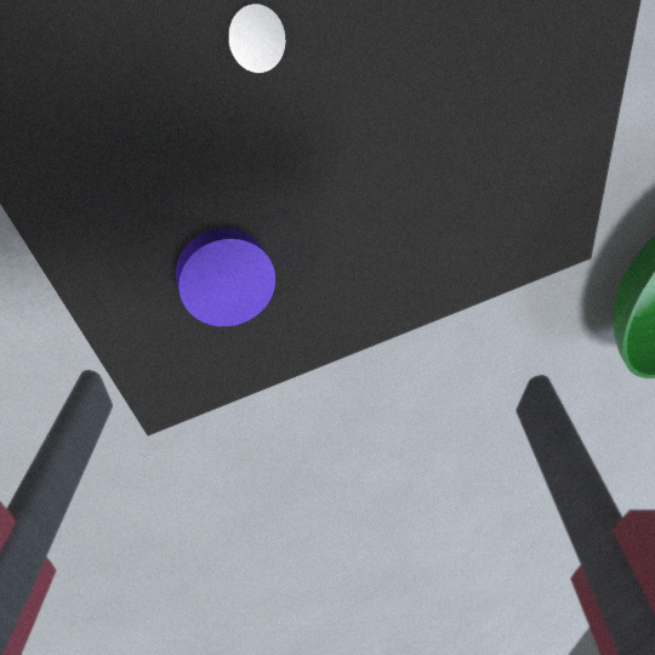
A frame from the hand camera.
Moving straight along its axis, the tool tip reaches the level of the coin seen at (256, 38) after 11.5 cm.
Taken left-right from the claw, the coin seen at (256, 38) is located 2.1 cm left.
The depth of the cap seen at (225, 277) is 19.1 cm.
